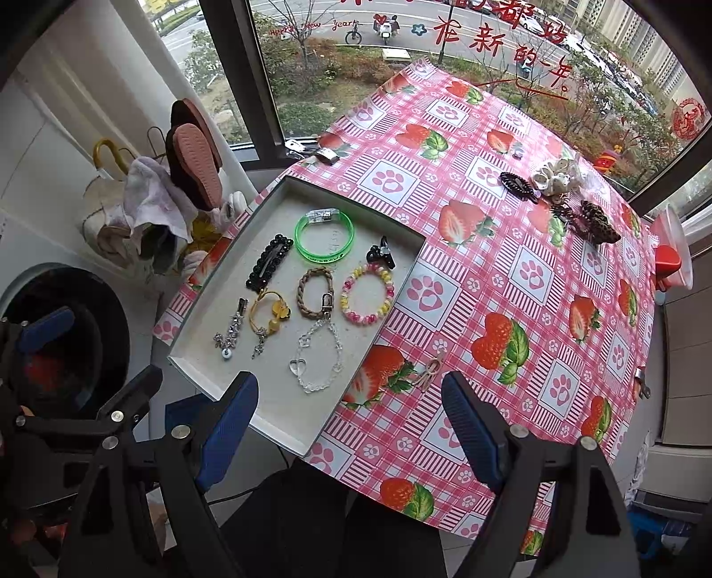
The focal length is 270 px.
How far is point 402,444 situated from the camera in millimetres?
297

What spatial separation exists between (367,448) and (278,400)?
0.121 m

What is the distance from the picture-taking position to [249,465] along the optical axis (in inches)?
31.14

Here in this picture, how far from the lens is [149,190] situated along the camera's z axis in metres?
0.418

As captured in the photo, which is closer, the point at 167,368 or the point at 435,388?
the point at 435,388

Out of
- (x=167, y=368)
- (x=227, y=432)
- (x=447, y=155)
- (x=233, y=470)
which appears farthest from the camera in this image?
(x=167, y=368)

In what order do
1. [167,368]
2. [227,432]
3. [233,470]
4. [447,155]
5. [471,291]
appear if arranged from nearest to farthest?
[227,432] < [471,291] < [447,155] < [233,470] < [167,368]

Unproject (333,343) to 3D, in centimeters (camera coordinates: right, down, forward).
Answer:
(-1.8, 4.8, 32.2)

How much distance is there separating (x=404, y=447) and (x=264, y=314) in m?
0.238

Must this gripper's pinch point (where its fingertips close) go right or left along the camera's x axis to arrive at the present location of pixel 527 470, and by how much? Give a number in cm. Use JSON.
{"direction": "right", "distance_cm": 5.1}

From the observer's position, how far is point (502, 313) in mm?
330

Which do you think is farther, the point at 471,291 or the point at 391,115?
the point at 391,115

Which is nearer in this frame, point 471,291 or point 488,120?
point 471,291

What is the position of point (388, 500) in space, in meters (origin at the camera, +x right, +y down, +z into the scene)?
(0.050, 0.247, 0.276)

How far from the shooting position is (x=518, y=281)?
340 millimetres

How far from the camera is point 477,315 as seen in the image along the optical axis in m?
0.331

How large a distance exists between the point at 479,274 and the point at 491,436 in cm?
31.2

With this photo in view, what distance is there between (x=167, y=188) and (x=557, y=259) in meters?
0.756

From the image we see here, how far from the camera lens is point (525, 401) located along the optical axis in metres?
0.300

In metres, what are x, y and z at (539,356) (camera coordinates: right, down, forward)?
(0.270, 0.075, 0.314)

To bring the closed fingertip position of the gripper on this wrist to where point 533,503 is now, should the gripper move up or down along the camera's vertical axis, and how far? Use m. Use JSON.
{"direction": "down", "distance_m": 0.016}

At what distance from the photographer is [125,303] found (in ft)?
2.357

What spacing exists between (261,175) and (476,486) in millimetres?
1108

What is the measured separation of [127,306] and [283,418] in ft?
2.720

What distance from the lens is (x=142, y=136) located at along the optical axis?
0.480 metres

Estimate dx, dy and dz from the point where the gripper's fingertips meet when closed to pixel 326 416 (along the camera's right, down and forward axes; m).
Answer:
(-0.027, 0.096, 0.172)

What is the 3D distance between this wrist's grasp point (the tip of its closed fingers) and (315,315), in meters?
0.199
